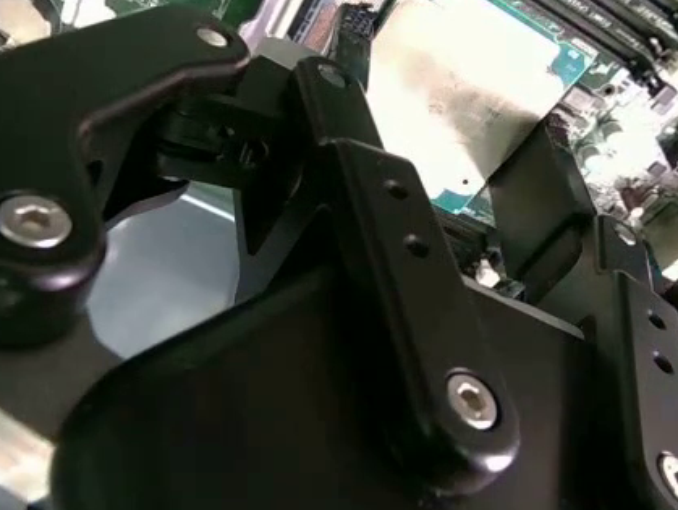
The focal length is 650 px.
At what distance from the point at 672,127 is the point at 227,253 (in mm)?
182

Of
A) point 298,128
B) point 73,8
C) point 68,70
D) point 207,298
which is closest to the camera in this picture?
point 68,70

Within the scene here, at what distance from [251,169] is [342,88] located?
0.071 feet

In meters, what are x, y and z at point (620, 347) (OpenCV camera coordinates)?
(0.041, 0.013, 0.090)

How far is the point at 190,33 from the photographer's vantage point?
0.105 meters

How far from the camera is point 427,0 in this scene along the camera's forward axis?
0.132 meters

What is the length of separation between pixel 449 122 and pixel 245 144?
61 millimetres

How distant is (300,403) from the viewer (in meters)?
0.068

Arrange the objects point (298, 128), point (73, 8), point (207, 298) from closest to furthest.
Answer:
point (298, 128) → point (73, 8) → point (207, 298)

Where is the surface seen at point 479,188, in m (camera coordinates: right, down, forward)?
(0.037, -0.017, 0.165)

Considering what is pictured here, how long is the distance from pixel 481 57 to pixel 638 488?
9.9cm

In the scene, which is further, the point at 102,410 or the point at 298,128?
the point at 298,128

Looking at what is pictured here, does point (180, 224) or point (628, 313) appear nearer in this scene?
point (628, 313)

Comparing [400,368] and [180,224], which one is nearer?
[400,368]

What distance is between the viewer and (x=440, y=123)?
15.3cm

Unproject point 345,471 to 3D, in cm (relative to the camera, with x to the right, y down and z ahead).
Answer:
(0.1, 2.1, 6.4)

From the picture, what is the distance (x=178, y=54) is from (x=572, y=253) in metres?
0.083

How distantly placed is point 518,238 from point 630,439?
74 millimetres

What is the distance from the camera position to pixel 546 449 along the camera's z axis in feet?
0.253

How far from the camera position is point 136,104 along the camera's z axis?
88 mm

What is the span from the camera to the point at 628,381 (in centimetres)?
8.4

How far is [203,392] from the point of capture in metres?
0.064

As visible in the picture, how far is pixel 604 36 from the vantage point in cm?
21.0
